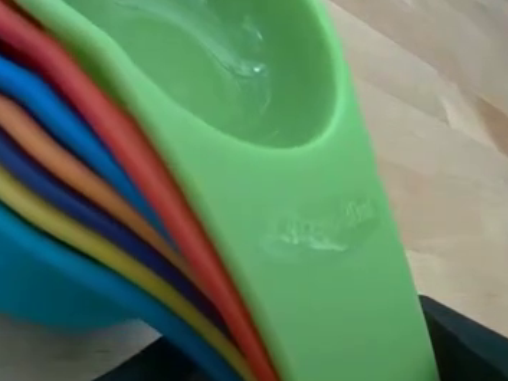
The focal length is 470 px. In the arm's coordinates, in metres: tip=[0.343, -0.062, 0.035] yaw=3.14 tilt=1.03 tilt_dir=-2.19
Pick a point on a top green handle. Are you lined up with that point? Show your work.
Top green handle: at (396, 329)
Spot straight below the gripper: (215, 339)
Gap right in the picture ≈ -0.016 m (measured parallel to the ground, though from here the point appears right of the landing spot)
Gap up in the picture ≈ -0.012 m (measured parallel to the ground, though from here the point appears above the landing spot)
Picture right, in the arm's axes = (cos(yaw), sin(yaw)) = (cos(3.14), sin(3.14)) = (-1.000, 0.002)
Picture up, in the arm's axes = (-sin(yaw), cos(yaw)) = (-0.002, -1.000)
Move = gap right × picture right + gap up × picture up = -0.016 × (-1.000, 0.002) + (-0.012) × (-0.002, -1.000) = (0.016, 0.012) m
Target = tip + move = (0.343, -0.062) + (0.016, 0.012) = (0.359, -0.050) m
Distance to move = √(0.016² + 0.012²) = 0.02000 m
Lined up (within 0.02 m)? 0.02000 ≥ 0.02, so no
